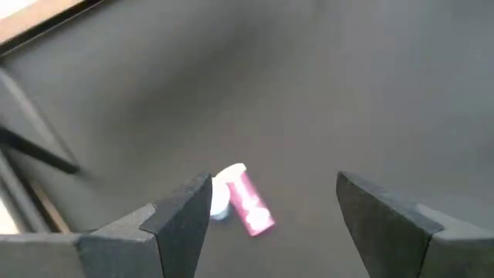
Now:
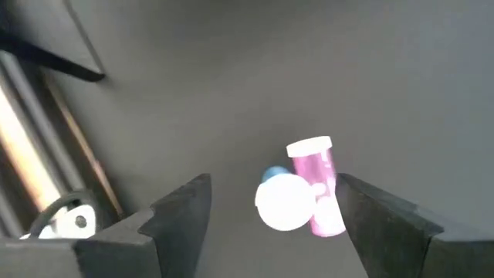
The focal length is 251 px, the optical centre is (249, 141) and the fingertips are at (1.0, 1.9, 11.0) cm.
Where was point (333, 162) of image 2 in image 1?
[251, 182]
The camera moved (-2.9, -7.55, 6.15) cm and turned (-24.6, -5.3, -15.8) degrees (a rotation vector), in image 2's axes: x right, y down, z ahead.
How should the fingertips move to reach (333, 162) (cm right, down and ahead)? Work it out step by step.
Same point in image 1: (251, 182)
Lens distortion: small
With the camera's turn undone = (251, 182) rotated by (24.6, 5.3, 15.8) degrees = (278, 76)
Disparity in y = 76 - 162 = -86 px
Pixels from centre = 76 - 141 = -65 px
Depth = (focal length * move down - pixels from centre * move ahead) / disparity = (251 * (-7.55) - (-65) * 6.15) / (-86) = (-1895.05 - (-399.75)) / (-86) = -1495.3 / (-86) = 17.4 cm
Right of the camera = (x - centre x) * depth / focal length = (333 - 249) * 17.4 / 251 = 5.8 cm
Down from the camera = (y - centre y) * depth / focal length = (162 - 141) * 17.4 / 251 = 1.5 cm
From the fingertips = (right, down, depth) - fingertips = (5.8, 1.5, 17.4) - (1.0, 1.9, 11.0) = (4.8, -0.4, 6.4) cm
If I closed now, would that point be between the fingertips? no
